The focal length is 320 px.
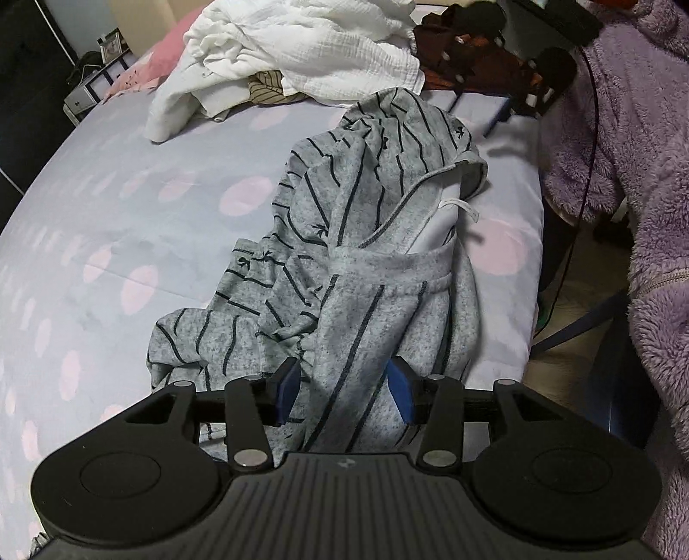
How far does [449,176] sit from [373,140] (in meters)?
0.099

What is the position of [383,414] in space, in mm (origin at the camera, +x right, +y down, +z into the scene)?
(22, 73, 174)

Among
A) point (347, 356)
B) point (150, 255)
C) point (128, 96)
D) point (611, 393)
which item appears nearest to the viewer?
point (347, 356)

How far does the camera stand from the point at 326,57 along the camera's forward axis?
36.9 cm

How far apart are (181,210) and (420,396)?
0.415m

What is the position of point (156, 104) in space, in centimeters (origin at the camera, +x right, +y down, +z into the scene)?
(-35.6, -34.4, 45.8)

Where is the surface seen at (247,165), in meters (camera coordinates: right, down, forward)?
(-0.135, -0.167, 0.408)

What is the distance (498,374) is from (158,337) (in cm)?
26.6

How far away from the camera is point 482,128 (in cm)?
36.3

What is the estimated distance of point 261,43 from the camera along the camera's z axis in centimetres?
37.1

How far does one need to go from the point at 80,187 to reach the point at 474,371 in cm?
90.1

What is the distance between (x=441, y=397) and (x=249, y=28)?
0.543 meters

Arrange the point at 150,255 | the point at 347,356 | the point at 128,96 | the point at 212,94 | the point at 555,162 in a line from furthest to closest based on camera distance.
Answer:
the point at 128,96 → the point at 212,94 → the point at 150,255 → the point at 555,162 → the point at 347,356

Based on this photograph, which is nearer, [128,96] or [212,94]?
[212,94]

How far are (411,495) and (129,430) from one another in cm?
6.5

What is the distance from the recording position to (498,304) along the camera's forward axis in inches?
10.17

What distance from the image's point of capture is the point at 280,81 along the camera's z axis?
1.452 feet

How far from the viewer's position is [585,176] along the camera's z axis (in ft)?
0.873

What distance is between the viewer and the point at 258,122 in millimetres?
463

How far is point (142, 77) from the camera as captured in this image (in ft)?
2.563

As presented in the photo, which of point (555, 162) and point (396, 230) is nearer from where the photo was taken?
point (396, 230)

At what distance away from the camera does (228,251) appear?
1.106 feet

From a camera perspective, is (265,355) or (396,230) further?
(396,230)
